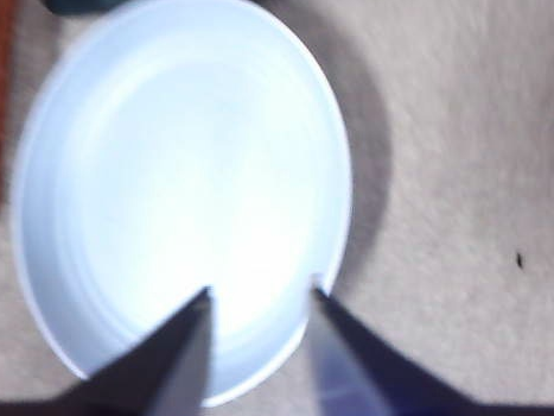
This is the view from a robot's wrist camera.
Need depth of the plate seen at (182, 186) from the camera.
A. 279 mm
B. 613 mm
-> A
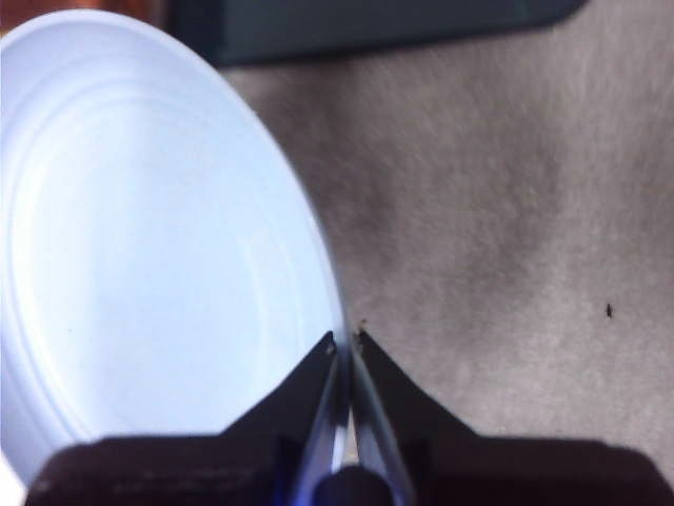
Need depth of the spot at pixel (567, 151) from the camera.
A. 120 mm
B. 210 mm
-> B
